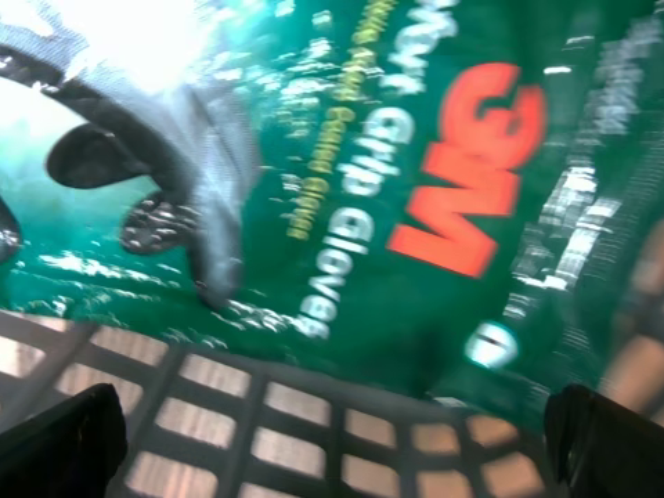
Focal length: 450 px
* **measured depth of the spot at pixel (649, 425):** 7cm.
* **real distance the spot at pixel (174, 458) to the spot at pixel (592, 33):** 19cm.
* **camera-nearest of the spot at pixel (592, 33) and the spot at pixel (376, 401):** The spot at pixel (592, 33).
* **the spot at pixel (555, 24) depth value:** 14cm.
